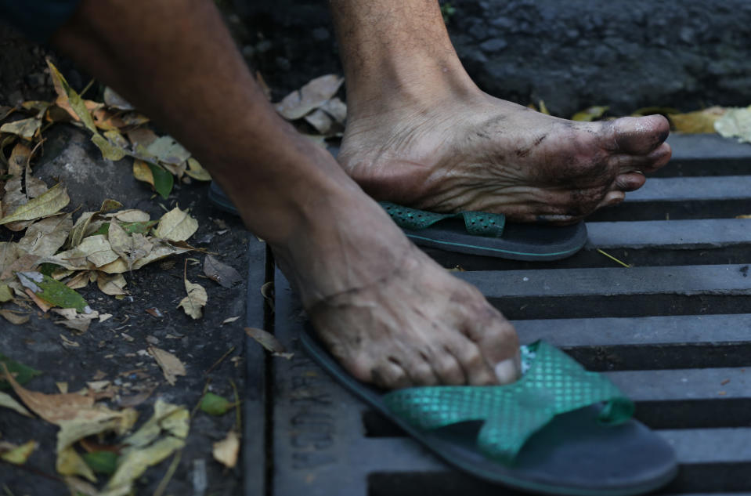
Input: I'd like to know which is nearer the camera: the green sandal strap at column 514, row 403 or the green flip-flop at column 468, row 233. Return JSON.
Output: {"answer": "green sandal strap"}
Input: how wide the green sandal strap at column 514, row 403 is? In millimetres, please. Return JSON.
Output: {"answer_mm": 68}
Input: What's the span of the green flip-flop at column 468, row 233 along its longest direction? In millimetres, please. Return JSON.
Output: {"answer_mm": 279}
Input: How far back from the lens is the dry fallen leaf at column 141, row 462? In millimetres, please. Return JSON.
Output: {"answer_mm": 653}
